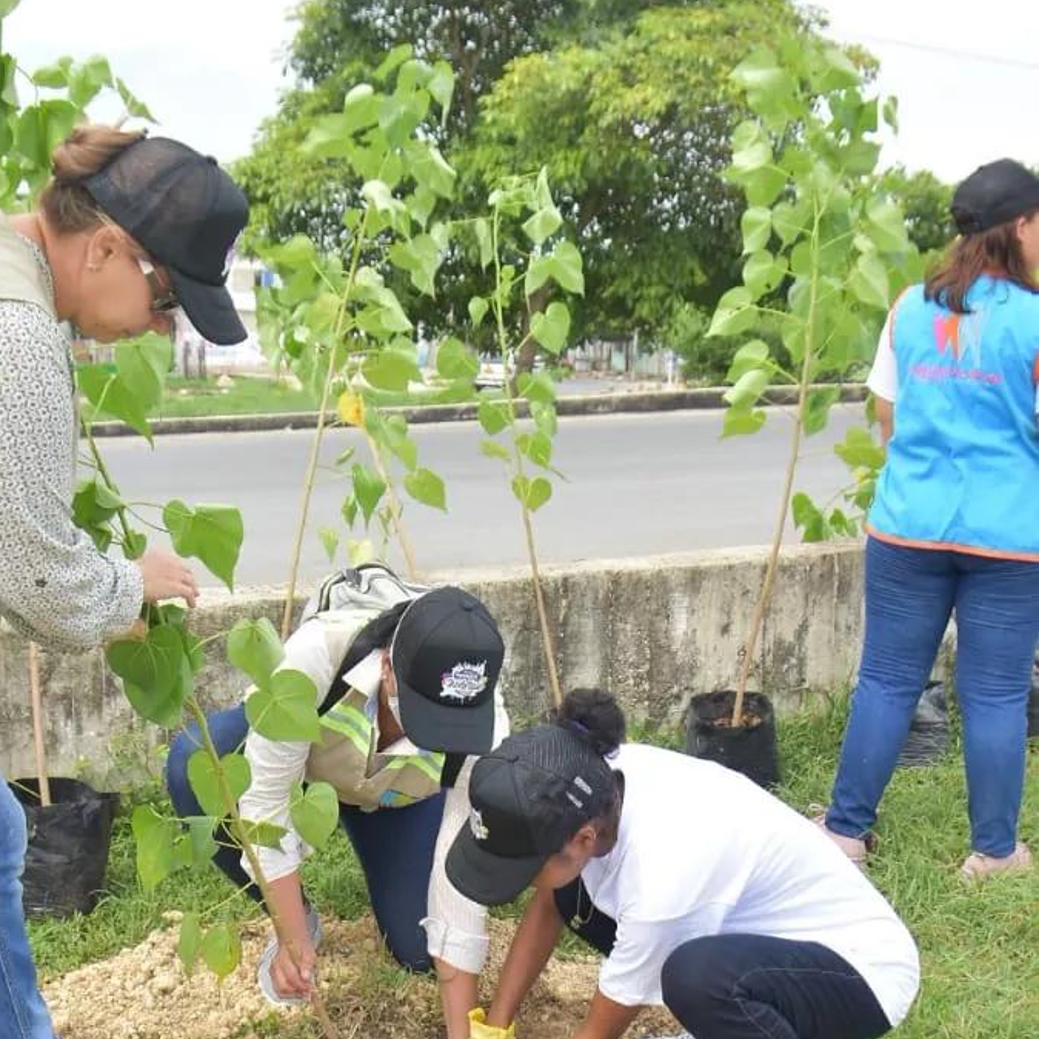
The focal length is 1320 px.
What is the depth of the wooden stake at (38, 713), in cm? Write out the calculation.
Edges: (33, 642), (44, 806)
True span ≈ 33.8 cm
Span in pixels = √((44 - 33)² + (806 - 642)²) = 164 px
Distance = focal length · true span / span in pixels = 1320 · 33.8 / 164 = 272.0 cm
